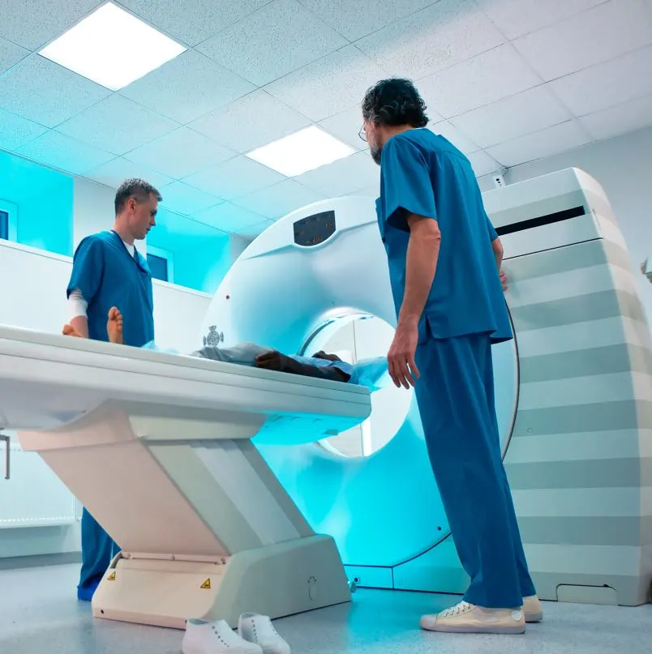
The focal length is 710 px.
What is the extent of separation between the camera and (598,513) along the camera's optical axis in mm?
1615

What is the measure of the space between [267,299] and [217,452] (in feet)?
2.55

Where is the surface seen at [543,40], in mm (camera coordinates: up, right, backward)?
(1378, 1048, -3408)

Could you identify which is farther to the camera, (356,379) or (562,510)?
(356,379)

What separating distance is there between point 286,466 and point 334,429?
0.29 metres

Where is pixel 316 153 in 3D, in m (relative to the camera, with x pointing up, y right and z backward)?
(1.11, -0.06, -4.51)

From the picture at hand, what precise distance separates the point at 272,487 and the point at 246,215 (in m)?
3.99

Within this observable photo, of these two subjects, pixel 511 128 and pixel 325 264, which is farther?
pixel 511 128

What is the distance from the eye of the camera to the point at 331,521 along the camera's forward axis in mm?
1961

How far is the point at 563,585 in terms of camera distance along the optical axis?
163 centimetres

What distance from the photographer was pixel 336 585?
167cm

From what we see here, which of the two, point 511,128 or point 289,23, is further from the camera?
point 511,128

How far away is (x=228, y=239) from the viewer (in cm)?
577

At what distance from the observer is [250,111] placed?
3.90 meters

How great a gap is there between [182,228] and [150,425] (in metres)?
4.40

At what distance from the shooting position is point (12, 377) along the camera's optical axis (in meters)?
1.10

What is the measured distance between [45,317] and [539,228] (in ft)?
8.27

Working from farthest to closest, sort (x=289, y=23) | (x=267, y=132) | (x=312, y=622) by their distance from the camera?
(x=267, y=132), (x=289, y=23), (x=312, y=622)

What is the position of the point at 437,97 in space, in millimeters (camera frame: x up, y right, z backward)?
(1253, 609, -3865)

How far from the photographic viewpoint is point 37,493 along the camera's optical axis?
3.32 m

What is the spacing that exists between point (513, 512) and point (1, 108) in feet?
11.3

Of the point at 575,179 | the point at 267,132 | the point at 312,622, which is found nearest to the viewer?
the point at 312,622

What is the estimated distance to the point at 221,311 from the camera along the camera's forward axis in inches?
90.6
